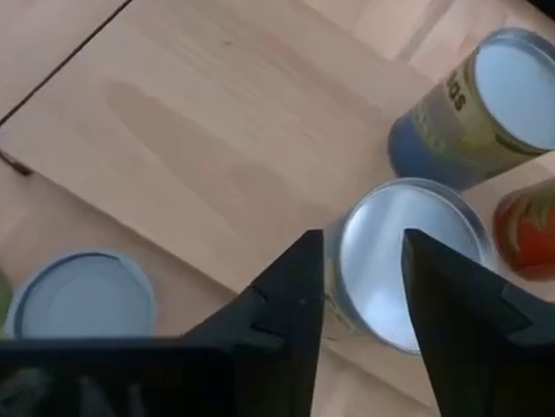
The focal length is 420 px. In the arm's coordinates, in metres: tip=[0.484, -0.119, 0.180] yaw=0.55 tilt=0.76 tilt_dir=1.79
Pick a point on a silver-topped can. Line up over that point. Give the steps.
Silver-topped can: at (377, 254)
Spot straight below the gripper: (269, 299)
Error right in the picture ≈ 0.022 m
Error up in the picture ≈ 0.010 m
Picture right, in the arm's axes = (cos(yaw), sin(yaw)) = (cos(0.55), sin(0.55)) = (0.853, 0.523)
Picture up, in the arm's axes = (-sin(yaw), cos(yaw)) = (-0.523, 0.853)
Move = error right * picture right + error up * picture up = 0.022 * (0.853, 0.523) + 0.010 * (-0.523, 0.853) = (0.014, 0.020) m
Goal = tip + move = (0.484, -0.119) + (0.014, 0.020) = (0.498, -0.099) m
Distance to move = sqrt(0.014^2 + 0.020^2) = 0.024 m
Lined up before the move (within 0.02 m)? 0.024 >= 0.02, so no
